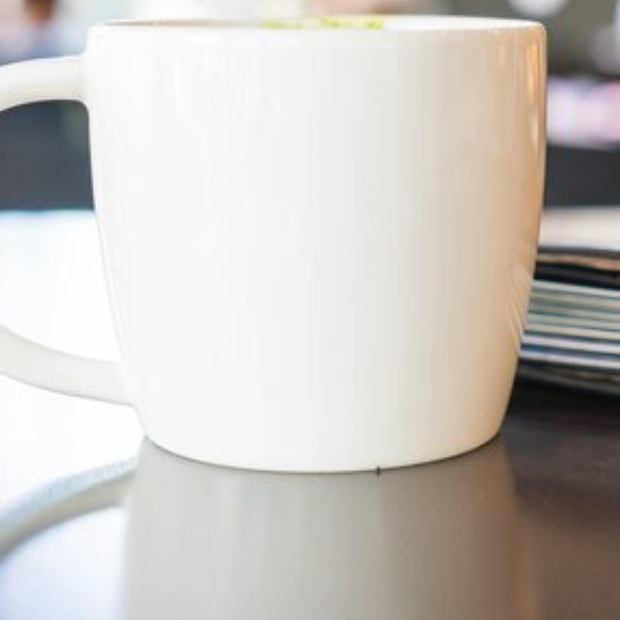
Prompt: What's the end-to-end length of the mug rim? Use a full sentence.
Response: The length of the mug rim is about 0.087 m.

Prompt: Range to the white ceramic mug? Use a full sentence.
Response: The distance from the camera to the white ceramic mug is 0.460 m.

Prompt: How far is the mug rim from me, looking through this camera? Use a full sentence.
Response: The mug rim sits 0.499 m from the camera.

